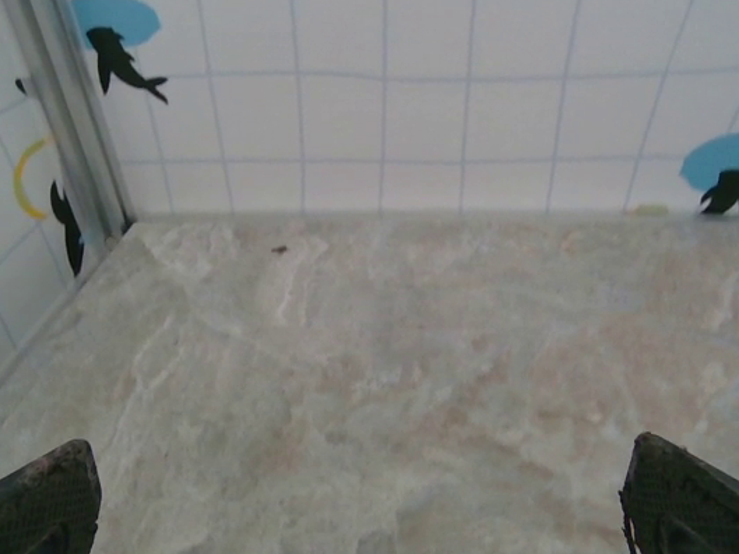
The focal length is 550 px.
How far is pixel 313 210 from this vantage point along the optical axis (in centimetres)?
53.1

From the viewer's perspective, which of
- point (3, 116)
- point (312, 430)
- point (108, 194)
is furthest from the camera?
point (108, 194)

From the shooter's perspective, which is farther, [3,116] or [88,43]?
[88,43]

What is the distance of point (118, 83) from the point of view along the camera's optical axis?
0.469m

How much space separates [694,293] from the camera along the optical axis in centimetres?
38.2

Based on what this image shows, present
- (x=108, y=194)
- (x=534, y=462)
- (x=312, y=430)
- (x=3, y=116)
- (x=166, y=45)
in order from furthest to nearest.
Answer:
1. (x=108, y=194)
2. (x=166, y=45)
3. (x=3, y=116)
4. (x=312, y=430)
5. (x=534, y=462)

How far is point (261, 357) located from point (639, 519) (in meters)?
0.280

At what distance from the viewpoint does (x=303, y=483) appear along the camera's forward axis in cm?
27.3

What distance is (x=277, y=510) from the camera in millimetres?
261

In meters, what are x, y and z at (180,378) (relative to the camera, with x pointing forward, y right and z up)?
(0.335, -0.117, -0.063)

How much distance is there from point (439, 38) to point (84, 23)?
0.290 metres

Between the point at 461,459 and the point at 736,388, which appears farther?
the point at 736,388

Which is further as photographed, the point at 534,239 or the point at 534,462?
the point at 534,239

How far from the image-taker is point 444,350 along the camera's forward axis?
34.7cm

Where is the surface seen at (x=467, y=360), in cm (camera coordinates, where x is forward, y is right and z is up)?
(33.9, 6.0, -5.2)

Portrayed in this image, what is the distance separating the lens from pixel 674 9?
0.413 m

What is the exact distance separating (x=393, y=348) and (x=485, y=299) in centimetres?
8.1

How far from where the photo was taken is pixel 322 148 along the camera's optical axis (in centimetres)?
49.4

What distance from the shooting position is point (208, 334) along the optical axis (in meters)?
0.367

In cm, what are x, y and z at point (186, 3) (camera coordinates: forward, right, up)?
(42.9, -14.5, 21.7)

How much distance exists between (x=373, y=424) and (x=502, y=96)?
30.0 centimetres

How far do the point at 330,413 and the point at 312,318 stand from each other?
3.38 inches

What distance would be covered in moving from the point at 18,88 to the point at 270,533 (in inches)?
15.54
